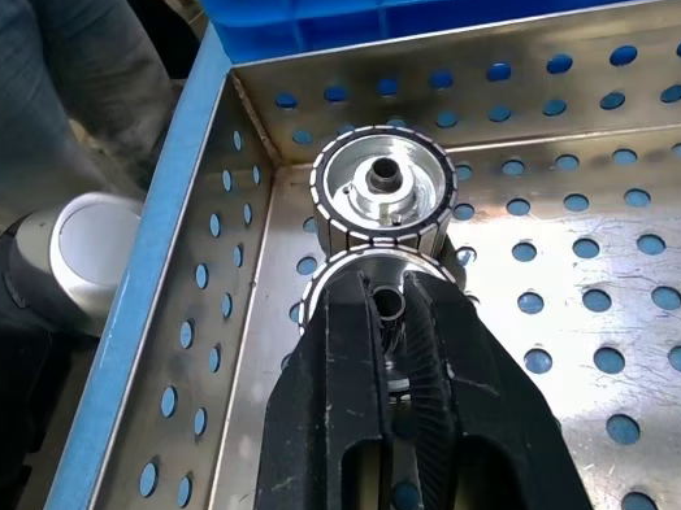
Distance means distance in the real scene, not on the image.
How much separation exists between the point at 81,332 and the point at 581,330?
27.7cm

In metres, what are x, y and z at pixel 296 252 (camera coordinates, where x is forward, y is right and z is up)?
(0.155, -0.013, 0.001)

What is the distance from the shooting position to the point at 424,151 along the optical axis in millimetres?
127

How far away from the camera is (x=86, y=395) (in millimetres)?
150

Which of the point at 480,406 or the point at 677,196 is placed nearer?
the point at 480,406

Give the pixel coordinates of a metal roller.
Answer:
(367, 283)

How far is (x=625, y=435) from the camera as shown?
0.388 ft

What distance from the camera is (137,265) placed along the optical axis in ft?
0.57

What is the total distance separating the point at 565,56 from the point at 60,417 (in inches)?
11.46

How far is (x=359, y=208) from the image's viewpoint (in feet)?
0.41

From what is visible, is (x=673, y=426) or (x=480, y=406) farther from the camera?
(x=673, y=426)

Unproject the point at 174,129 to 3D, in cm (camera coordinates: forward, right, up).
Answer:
(19.3, -6.4, 4.9)

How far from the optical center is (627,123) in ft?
0.50

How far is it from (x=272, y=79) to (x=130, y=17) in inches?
24.23

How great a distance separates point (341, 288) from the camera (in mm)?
91

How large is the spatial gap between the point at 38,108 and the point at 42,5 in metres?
0.11

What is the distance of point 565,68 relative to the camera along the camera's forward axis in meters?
0.14

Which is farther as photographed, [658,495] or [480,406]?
[658,495]
